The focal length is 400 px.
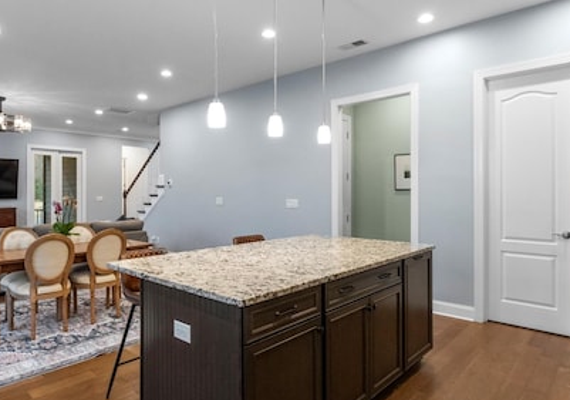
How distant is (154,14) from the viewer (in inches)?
146

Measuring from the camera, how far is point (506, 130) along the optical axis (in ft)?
12.6

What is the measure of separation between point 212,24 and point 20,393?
11.3 feet

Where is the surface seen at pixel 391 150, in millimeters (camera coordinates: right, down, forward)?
(1456, -686, 5605)

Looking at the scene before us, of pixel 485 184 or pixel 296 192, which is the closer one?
pixel 485 184

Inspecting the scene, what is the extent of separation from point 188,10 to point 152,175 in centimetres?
645

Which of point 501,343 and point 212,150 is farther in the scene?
point 212,150

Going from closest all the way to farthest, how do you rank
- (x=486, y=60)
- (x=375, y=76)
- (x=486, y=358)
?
(x=486, y=358), (x=486, y=60), (x=375, y=76)

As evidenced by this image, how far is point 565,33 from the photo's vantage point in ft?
11.4

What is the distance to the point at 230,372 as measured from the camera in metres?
1.64

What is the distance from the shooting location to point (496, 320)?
13.0 feet

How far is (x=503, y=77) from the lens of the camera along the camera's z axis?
3.82 meters

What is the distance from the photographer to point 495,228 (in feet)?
12.9

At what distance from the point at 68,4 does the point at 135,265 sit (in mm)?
2636

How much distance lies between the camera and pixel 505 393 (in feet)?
8.67

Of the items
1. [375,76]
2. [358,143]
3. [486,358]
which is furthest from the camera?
[358,143]

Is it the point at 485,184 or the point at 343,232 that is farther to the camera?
the point at 343,232

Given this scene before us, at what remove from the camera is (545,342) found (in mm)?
3474

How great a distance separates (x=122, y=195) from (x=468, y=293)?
9.32 m

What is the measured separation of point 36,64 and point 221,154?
9.14ft

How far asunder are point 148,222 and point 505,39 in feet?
22.0

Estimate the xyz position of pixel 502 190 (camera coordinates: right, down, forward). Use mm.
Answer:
(2047, -96, 3890)

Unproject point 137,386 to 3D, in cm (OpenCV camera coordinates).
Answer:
(-100, 126, 272)
